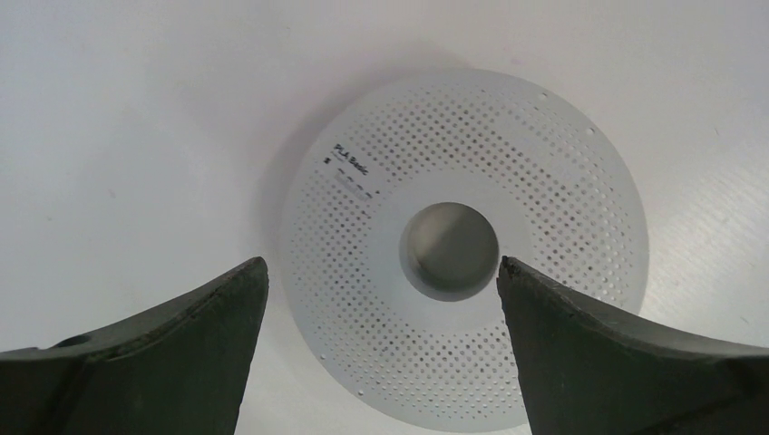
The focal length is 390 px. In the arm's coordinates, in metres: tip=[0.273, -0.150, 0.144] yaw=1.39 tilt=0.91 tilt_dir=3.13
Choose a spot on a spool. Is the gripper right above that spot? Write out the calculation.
Spool: at (460, 172)
Where the gripper would land: (424, 246)
Error right in the image ≈ 0.028 m
Error up in the image ≈ 0.043 m
Image right, in the arm's axes = (cos(yaw), sin(yaw)) = (cos(1.39), sin(1.39)) = (0.180, 0.984)
Image up, in the arm's axes = (-sin(yaw), cos(yaw)) = (-0.984, 0.180)
Move = error right × image right + error up × image up = 0.028 × (0.180, 0.984) + 0.043 × (-0.984, 0.180) = (-0.037, 0.035) m
New position = tip + move = (0.273, -0.150) + (-0.037, 0.035) = (0.236, -0.115) m
Distance to move = √((-0.037)² + 0.035²) = 0.051 m
Lined up (within 0.02 m)? 0.051 ≥ 0.02, so no
